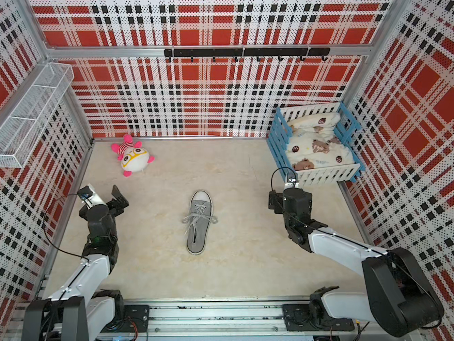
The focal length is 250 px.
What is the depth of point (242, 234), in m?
0.937
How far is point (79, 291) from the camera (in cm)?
47.3
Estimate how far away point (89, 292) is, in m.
0.512
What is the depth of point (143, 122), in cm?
124.0
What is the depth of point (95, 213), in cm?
65.7
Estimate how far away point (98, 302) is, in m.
0.615
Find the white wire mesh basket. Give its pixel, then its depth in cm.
(7, 149), 69.0 cm
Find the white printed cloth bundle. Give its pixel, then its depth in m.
(313, 143), 1.059 m
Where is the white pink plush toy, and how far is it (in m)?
(132, 157), 1.064 m
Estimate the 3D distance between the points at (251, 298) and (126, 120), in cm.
93.9
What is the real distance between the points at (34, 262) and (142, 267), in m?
0.377
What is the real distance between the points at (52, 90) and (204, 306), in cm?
83.7
